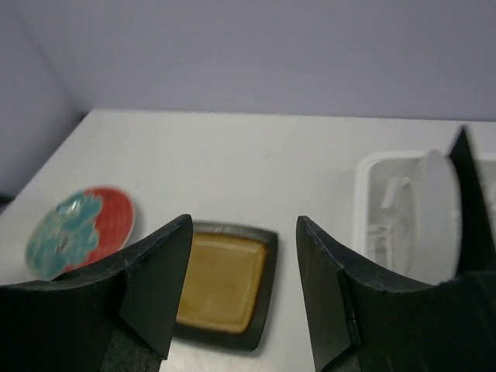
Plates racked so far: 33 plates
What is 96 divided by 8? 12
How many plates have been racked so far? 33 plates
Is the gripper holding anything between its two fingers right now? No, it's empty.
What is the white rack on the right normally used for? It is normally used to hold dishes such as plates upright.
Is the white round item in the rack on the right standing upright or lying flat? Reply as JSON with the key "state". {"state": "upright"}
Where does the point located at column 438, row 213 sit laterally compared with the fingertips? right: 19.7 centimeters
